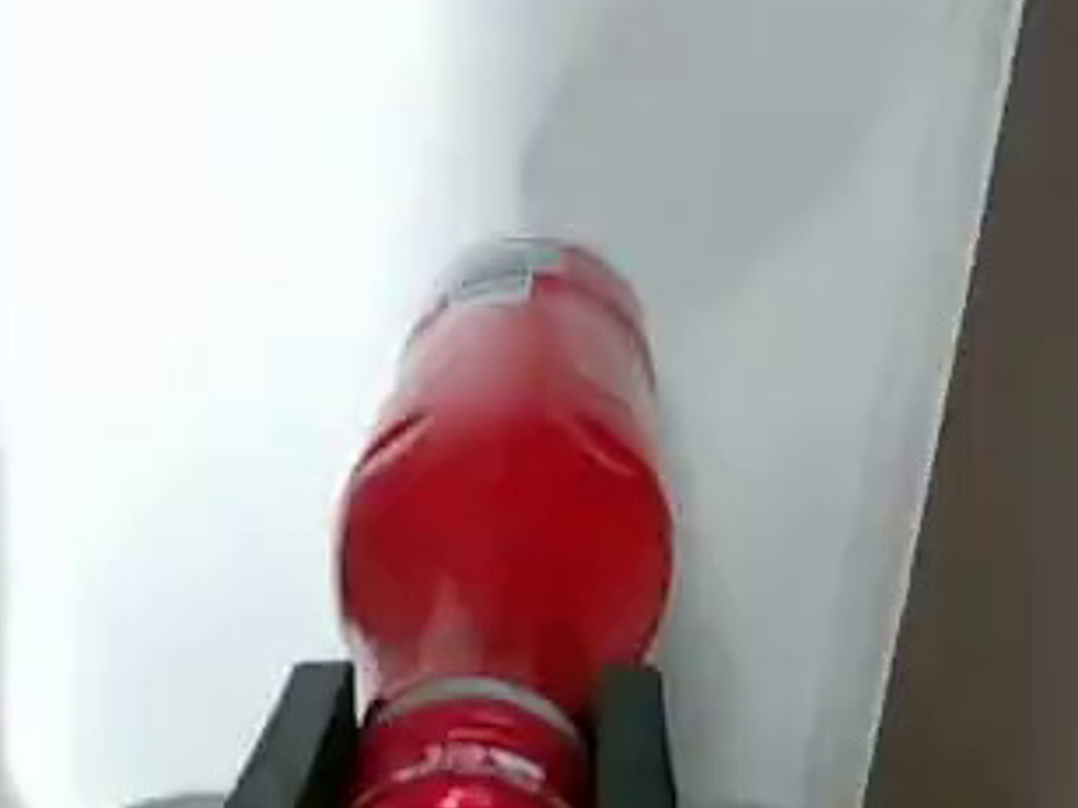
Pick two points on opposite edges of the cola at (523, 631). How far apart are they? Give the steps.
Actual size ≈ 4.1 cm
Opposite edges: (348, 631), (656, 631)
Size in the image = 656 − 348 = 308 px
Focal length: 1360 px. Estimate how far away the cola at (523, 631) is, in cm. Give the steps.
Depth = focal length × actual size ÷ size in the image = 1360 × 4.1 ÷ 308 = 18.1 cm
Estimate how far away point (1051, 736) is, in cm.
41.7
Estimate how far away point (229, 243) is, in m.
0.361
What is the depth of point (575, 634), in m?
0.165
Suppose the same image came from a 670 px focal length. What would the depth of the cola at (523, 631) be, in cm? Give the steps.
Depth = focal length × actual size ÷ size in the image = 670 × 4.1 ÷ 308 = 8.9 cm
